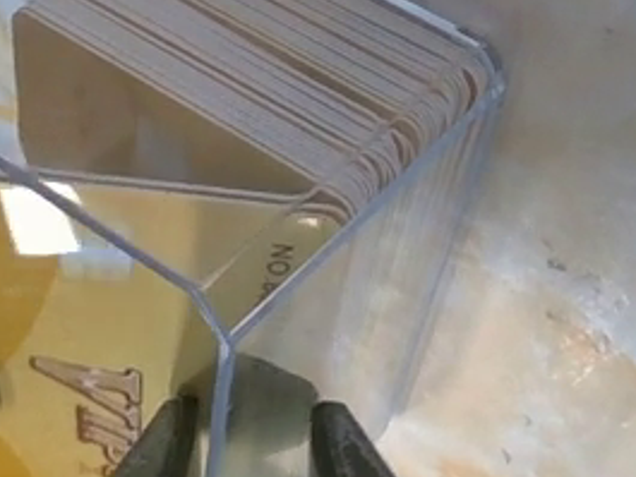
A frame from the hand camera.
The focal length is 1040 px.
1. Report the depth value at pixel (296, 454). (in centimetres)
15.1cm
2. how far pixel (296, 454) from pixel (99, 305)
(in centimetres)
4.4cm
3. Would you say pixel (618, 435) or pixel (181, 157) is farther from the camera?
Pixel (618, 435)
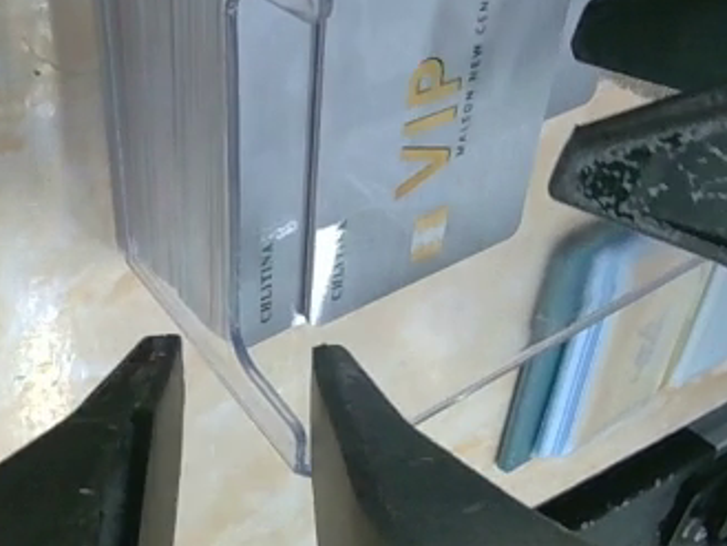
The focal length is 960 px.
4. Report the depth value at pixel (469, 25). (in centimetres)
16.2cm
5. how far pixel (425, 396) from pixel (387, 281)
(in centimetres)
11.9cm
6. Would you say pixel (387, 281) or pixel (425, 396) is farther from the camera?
Pixel (425, 396)
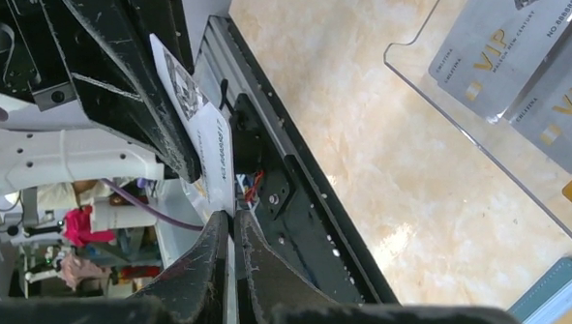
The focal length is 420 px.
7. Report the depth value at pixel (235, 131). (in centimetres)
62.3cm
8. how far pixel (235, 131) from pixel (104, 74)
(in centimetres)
45.0cm
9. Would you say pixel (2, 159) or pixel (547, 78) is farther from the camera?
Pixel (2, 159)
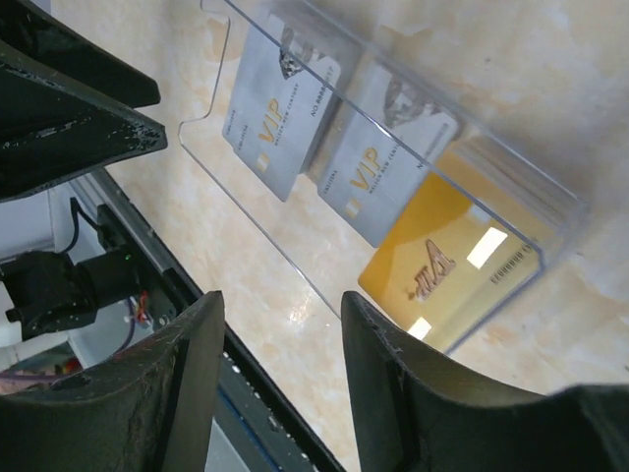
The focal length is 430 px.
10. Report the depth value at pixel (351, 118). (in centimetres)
24.3cm
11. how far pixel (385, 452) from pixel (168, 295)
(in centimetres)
43.7cm
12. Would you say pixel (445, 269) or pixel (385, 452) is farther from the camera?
Pixel (445, 269)
